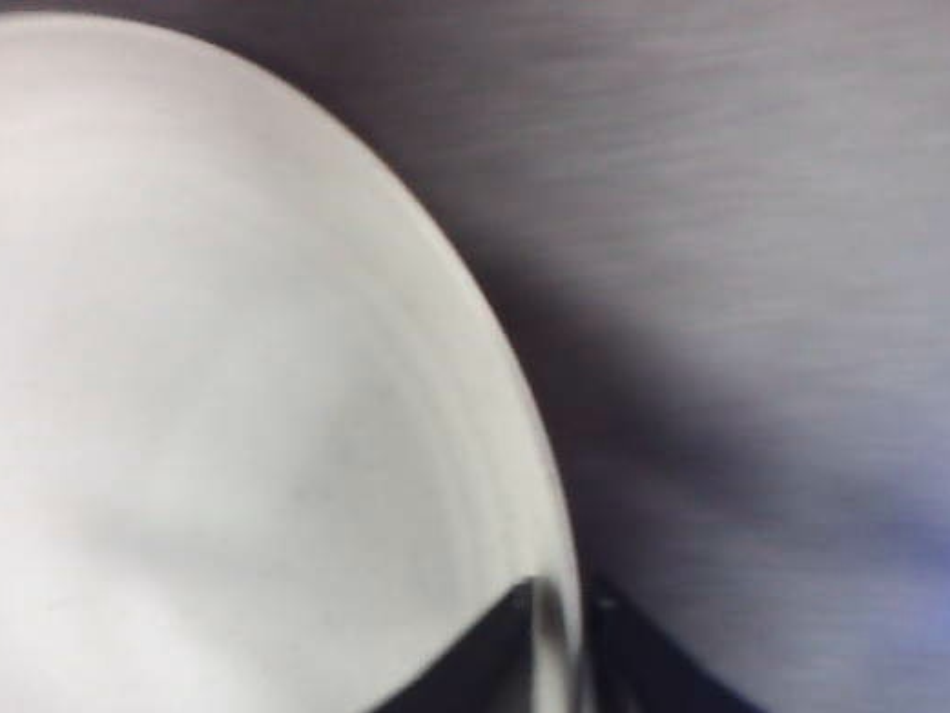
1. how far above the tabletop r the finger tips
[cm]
around 2.4 cm
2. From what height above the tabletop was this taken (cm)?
around 15.3 cm
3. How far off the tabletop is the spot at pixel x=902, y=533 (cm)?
around 0.0 cm
